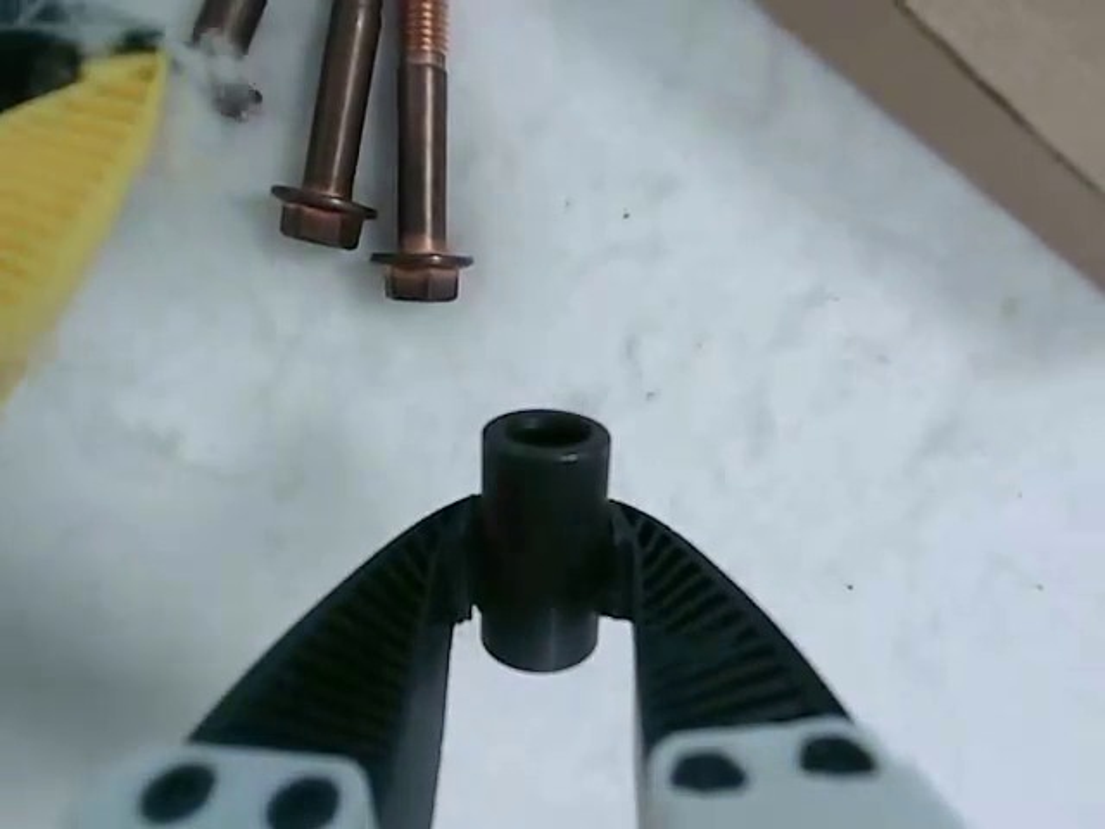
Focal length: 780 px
Input: What's the grasp width for the sleeve (mm)? Say it as you would aloud.
Output: Twenty-two millimetres.
Input: At what distance from the camera does the sleeve appear (mm)? Say it as you would aloud.
Output: One hundred eleven millimetres.
Input: Determine the length of the sleeve. Use mm. Say it as you would aloud.
Output: Forty-two millimetres.
